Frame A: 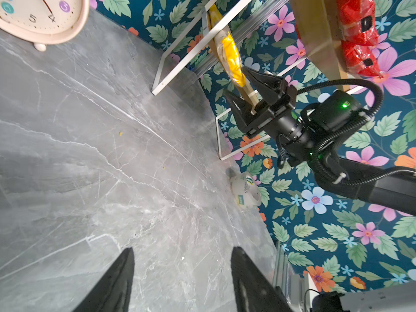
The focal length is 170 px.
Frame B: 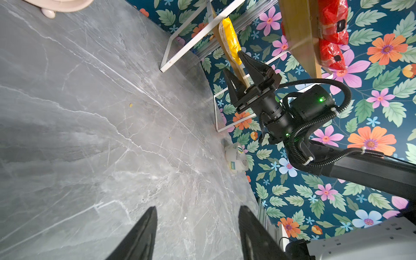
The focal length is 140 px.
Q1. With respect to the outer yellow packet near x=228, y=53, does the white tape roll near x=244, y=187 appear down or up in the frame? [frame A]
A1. down

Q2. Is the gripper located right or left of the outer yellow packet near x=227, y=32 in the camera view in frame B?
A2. left

